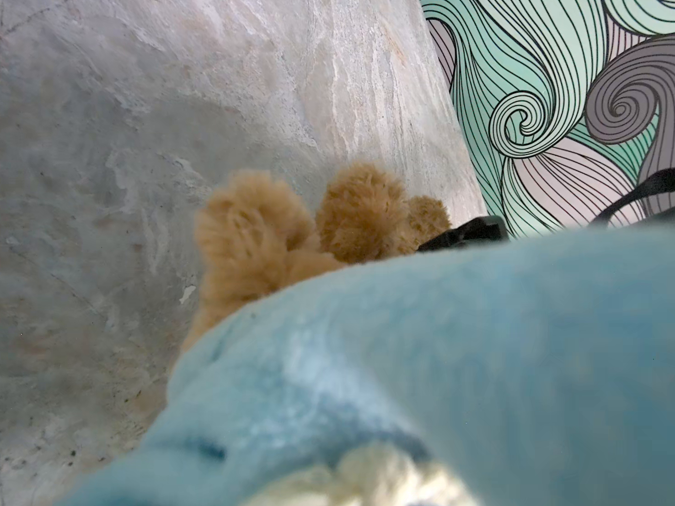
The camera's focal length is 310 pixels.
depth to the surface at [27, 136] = 15 cm.
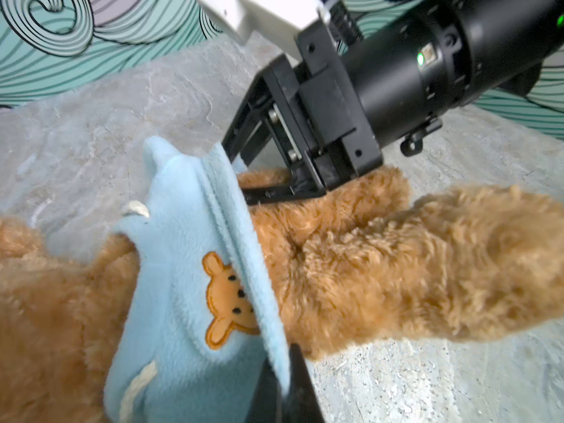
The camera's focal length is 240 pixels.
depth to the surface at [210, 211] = 12 cm.
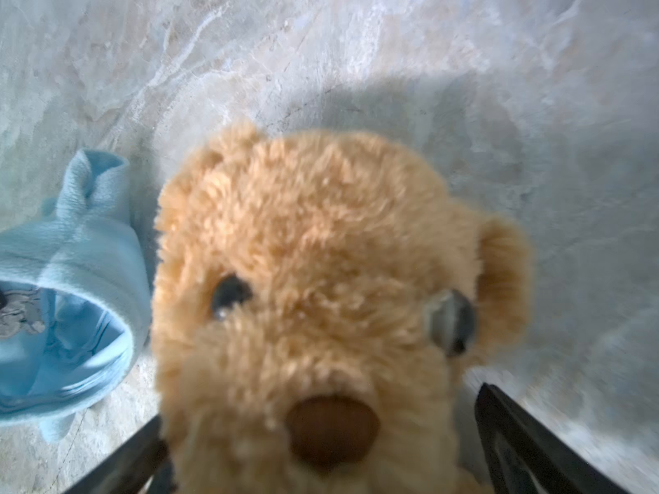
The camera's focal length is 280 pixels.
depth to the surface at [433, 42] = 14 cm.
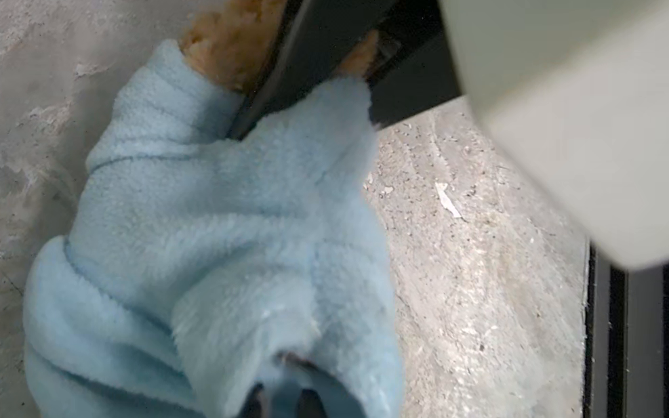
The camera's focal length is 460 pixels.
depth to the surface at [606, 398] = 29 cm.
